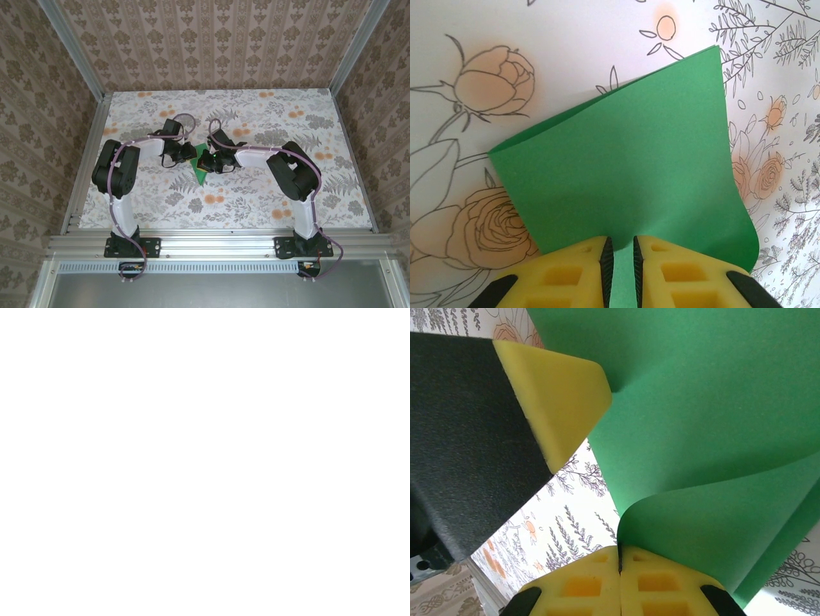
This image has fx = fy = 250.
in the cam frame, jaws up or down toward the sheet @ column 628, row 161 up
